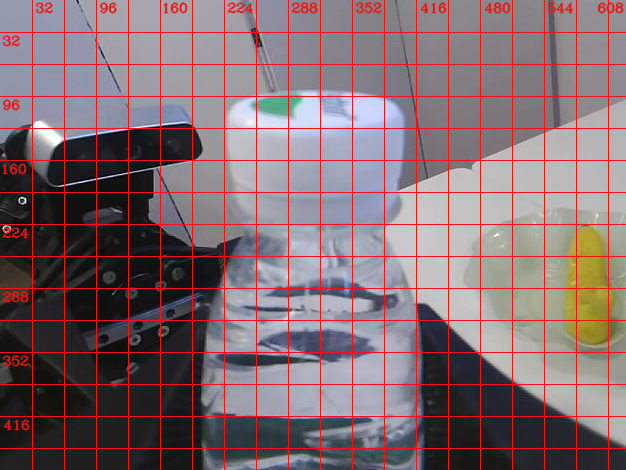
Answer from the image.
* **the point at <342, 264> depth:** 95 mm
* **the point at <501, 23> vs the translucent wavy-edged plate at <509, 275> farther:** The point at <501, 23>
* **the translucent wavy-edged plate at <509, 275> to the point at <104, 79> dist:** 1086 mm
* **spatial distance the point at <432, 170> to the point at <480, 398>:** 1528 mm
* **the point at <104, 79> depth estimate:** 1228 mm
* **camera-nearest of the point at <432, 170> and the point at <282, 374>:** The point at <282, 374>
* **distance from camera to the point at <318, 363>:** 95 mm
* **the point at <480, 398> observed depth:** 77 mm
